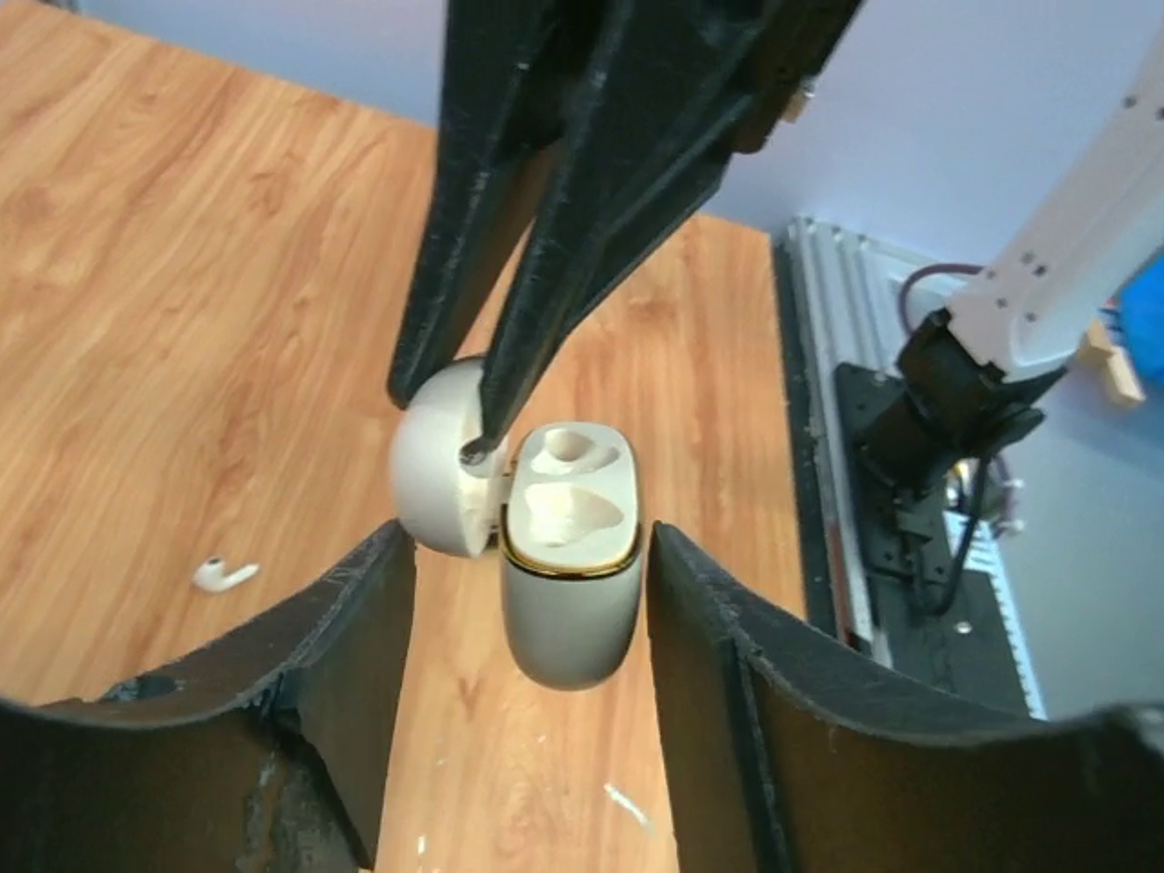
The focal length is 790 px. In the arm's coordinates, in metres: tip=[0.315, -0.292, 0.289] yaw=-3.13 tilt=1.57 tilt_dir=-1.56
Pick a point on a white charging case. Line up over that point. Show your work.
White charging case: pixel (571, 619)
Going straight down, the gripper lands at: (530, 535)
Offset right in the picture ~ 0.002 m
Offset up in the picture ~ -0.028 m
Picture right, in the arm's axes = (cos(yaw), sin(yaw)) = (cos(-3.13), sin(-3.13)) = (-1.000, -0.012)
Picture up, in the arm's axes = (-sin(yaw), cos(yaw)) = (0.012, -1.000)
Move = offset right * picture right + offset up * picture up = 0.002 * (-1.000, -0.012) + (-0.028) * (0.012, -1.000) = (-0.002, 0.028) m
Target = tip + move = (0.315, -0.292) + (-0.002, 0.028) = (0.313, -0.264) m
Length of the move = sqrt((-0.002)**2 + 0.028**2) = 0.028 m
Lined up already (within 0.02 m)? 0.028 >= 0.02, so no
